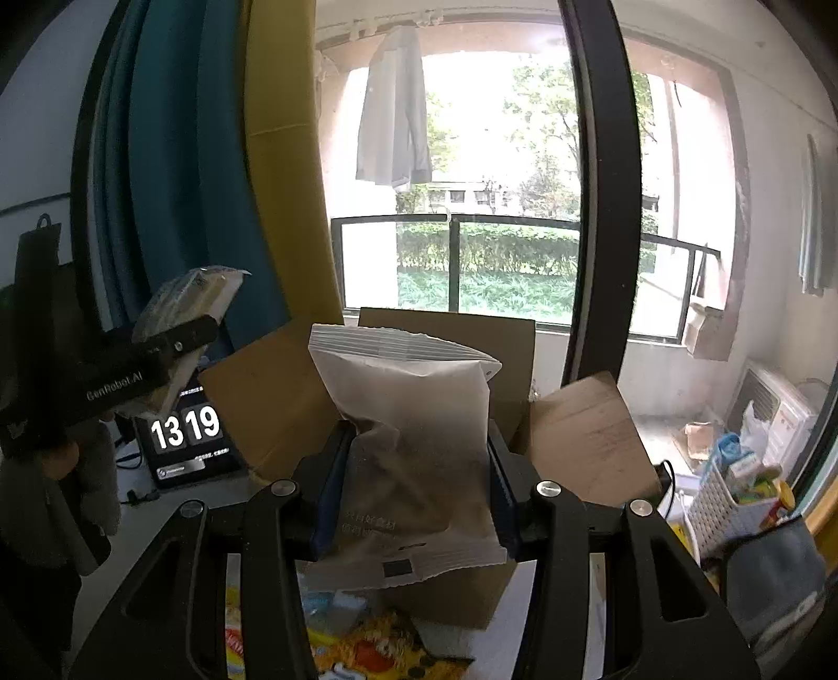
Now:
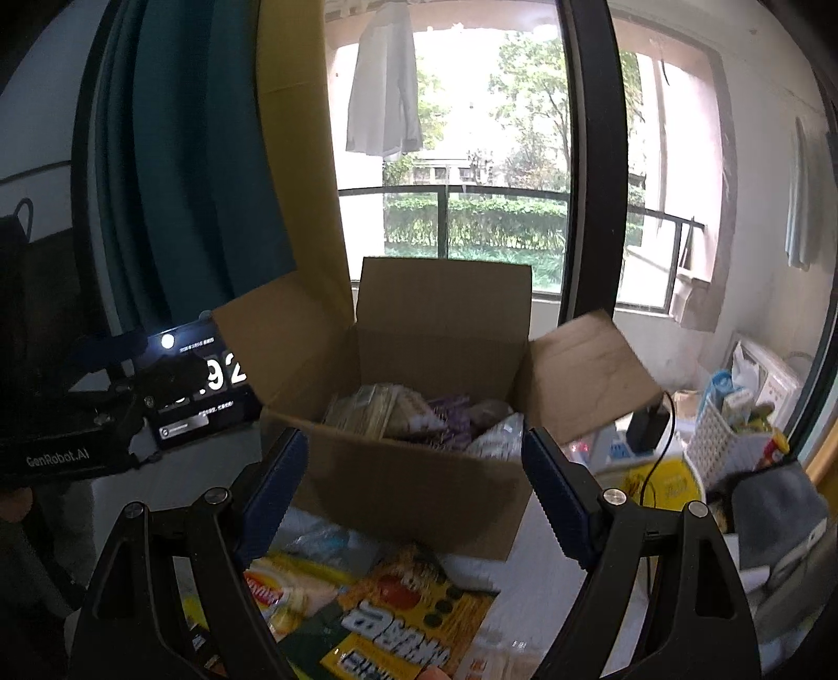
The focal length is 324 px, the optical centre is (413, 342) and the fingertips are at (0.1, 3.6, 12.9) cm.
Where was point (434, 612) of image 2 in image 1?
[406, 677]
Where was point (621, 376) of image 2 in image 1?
[618, 457]
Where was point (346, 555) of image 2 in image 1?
[329, 614]
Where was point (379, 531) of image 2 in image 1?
[362, 593]
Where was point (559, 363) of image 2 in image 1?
[557, 434]
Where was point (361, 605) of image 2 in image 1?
[335, 667]
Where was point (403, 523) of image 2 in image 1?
[383, 592]
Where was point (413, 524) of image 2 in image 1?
[395, 589]
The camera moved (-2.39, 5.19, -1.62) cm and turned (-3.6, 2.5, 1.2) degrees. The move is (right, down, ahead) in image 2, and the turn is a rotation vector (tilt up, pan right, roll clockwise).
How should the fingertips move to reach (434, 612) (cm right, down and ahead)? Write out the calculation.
Same point in image 1: (406, 677)
Lens distortion: too large to triangulate
Depth ≈ 18.6 cm
Right of the camera ≈ 1.6 cm
Down from the camera ≈ 21.2 cm
From the fingertips = (right, down, depth) − fingertips = (1.6, 21.2, 18.6) − (0.1, 3.6, 12.9) = (1.5, 17.6, 5.7) cm
Between the fingers? no
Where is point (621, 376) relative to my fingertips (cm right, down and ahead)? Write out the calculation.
Same point in image 1: (618, 457)
Lens distortion: too large to triangulate
Depth ≈ 25.8 cm
Right of the camera ≈ 19.6 cm
Down from the camera ≈ 3.2 cm
From the fingertips = (right, down, depth) − fingertips = (19.6, 3.2, 25.8) − (0.1, 3.6, 12.9) = (19.5, -0.4, 12.9) cm
Between the fingers? no
